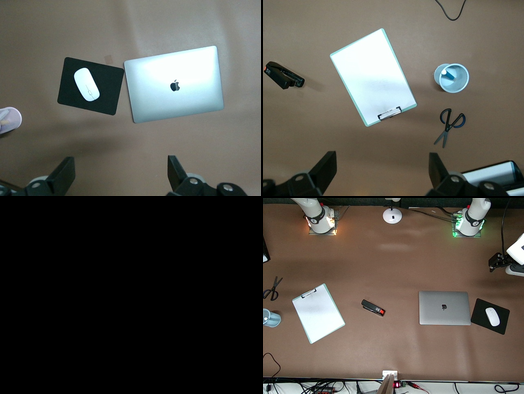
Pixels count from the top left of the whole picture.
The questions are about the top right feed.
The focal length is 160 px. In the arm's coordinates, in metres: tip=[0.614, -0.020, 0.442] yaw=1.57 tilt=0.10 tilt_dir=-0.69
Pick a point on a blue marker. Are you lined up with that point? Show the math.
Blue marker: at (449, 74)
Where the gripper would land: (397, 92)
Offset right in the image ~ 0.163 m
Offset up in the image ~ 0.070 m
Image right, in the arm's axes = (cos(yaw), sin(yaw)) = (cos(1.57), sin(1.57)) = (0.001, 1.000)
Image up, in the arm's axes = (-sin(yaw), cos(yaw)) = (-1.000, 0.001)
Move = offset right * image right + offset up * image up = 0.163 * (0.001, 1.000) + 0.070 * (-1.000, 0.001) = (-0.070, 0.163) m
New position = tip + move = (0.614, -0.020) + (-0.070, 0.163) = (0.544, 0.143) m
Length of the move = sqrt((-0.070)**2 + 0.163**2) = 0.177 m
Lined up (within 0.02 m)? 0.177 >= 0.02, so no
